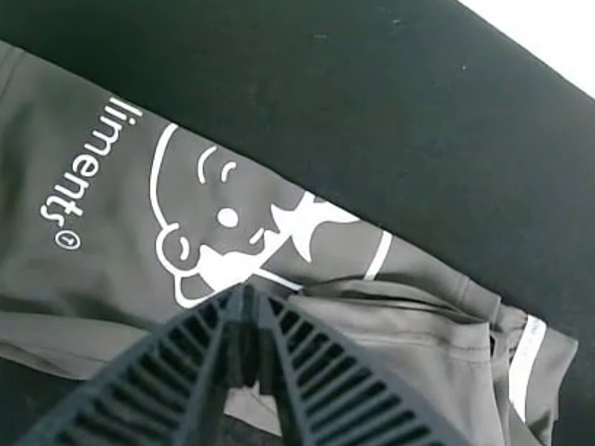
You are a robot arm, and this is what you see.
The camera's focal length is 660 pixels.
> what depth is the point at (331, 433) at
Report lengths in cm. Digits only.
9.3
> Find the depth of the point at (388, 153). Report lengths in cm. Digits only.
39.7
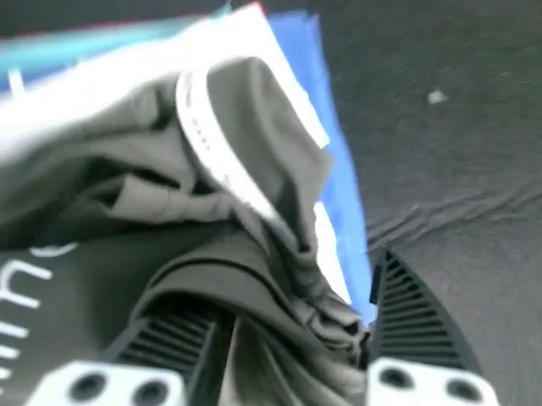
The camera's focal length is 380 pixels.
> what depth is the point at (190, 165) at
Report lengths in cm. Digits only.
13.3
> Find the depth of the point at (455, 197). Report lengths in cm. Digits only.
22.7
